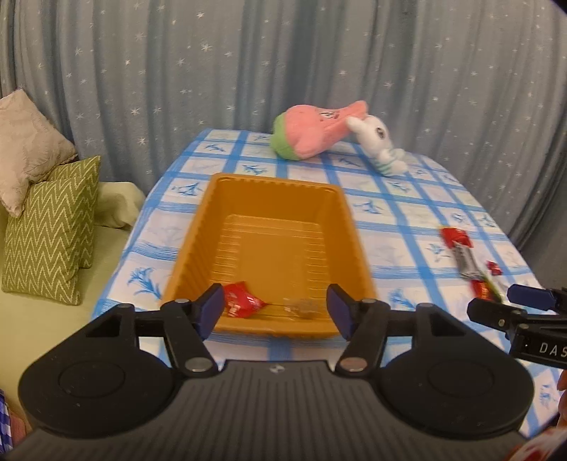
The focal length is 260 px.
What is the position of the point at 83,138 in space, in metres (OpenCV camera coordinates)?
(-0.752, -0.336, 0.788)

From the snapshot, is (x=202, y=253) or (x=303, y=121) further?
(x=303, y=121)

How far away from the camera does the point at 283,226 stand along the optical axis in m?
0.428

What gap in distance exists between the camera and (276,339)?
0.271m

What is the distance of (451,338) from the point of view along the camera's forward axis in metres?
0.062

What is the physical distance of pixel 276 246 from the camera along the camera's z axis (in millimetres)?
393

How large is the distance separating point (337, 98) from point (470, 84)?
54.0cm

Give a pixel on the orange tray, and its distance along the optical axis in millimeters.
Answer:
(198, 230), 309 millimeters

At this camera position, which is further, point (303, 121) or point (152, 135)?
point (152, 135)

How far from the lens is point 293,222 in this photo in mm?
439

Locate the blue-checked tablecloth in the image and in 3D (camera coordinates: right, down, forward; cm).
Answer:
[389,212], at (22.8, -2.4, 49.5)

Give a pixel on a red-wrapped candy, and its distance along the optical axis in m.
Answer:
(241, 303), 0.268 m

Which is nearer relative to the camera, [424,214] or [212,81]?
[424,214]

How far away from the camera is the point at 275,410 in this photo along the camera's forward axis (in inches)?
1.80

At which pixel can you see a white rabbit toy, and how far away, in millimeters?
[379, 143], 555 millimeters

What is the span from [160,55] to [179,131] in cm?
28.0

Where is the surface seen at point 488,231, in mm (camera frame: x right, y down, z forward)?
(506, 18, 480)

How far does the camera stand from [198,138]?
2.302ft

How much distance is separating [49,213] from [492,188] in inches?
68.72

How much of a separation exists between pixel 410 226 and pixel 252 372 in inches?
19.25

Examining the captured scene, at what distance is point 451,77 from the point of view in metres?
0.674

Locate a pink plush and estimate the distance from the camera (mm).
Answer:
(312, 132), 556 mm
